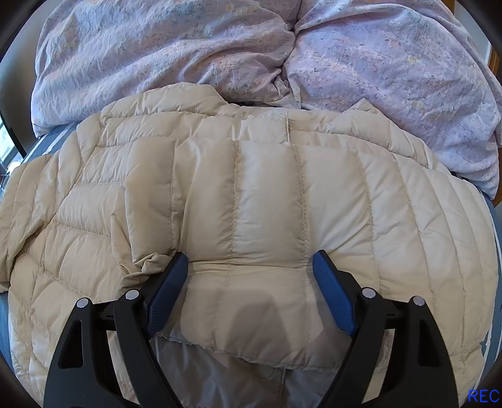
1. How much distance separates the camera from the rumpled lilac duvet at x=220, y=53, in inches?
About 7.0 inches
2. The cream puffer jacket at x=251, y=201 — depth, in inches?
About 4.8 inches
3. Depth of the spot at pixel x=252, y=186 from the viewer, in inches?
About 5.0 inches
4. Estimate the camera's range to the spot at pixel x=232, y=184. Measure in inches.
About 5.0 inches
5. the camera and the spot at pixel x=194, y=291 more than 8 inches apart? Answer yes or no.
No
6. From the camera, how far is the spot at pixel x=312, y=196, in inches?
About 4.9 inches
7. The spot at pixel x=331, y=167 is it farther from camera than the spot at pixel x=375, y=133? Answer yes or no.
No
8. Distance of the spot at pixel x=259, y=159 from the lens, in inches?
About 5.5 inches
